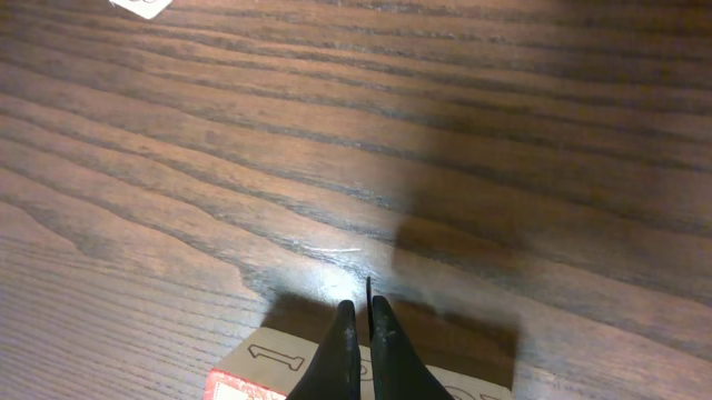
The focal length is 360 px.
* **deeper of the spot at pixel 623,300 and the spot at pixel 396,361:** spot at pixel 623,300
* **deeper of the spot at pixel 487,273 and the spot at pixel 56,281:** spot at pixel 56,281
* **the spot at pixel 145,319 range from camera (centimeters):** 15
